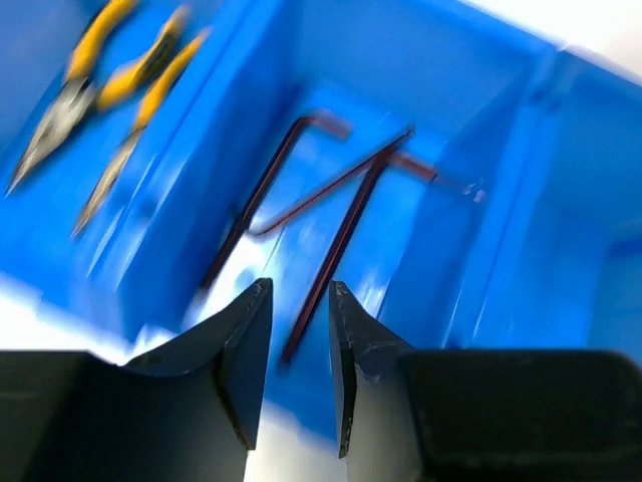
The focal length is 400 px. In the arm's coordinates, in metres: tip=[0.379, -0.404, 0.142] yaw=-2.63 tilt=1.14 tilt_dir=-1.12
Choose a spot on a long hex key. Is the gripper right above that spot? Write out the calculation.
Long hex key: at (377, 161)
Going straight down, the gripper lands at: (281, 313)
Gap right in the picture ≈ 0.069 m
Gap up in the picture ≈ 0.114 m
Picture right, in the arm's axes = (cos(yaw), sin(yaw)) = (cos(-2.63), sin(-2.63)) = (-0.872, -0.490)
Picture up, in the arm's axes = (-sin(yaw), cos(yaw)) = (0.490, -0.872)
Move = gap right × picture right + gap up × picture up = 0.069 × (-0.872, -0.490) + 0.114 × (0.490, -0.872) = (-0.004, -0.133) m
Goal = tip + move = (0.379, -0.404) + (-0.004, -0.133) = (0.375, -0.537) m
Length of the move = √((-0.004)² + (-0.133)²) = 0.133 m
Lined up (within 0.02 m)? 0.133 ≥ 0.02, so no
